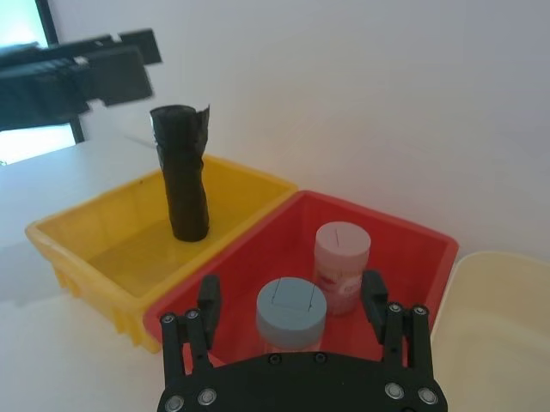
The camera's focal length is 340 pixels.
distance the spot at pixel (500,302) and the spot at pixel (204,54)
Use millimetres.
504 millimetres or so.
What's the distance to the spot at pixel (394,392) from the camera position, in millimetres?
Depth: 97 millimetres.
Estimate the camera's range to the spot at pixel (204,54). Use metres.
That's 0.518 metres.
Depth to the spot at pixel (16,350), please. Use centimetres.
Its depth is about 30.3 centimetres.
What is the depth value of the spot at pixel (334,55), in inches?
Maybe 16.2 inches.
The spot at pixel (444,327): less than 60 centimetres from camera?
Yes
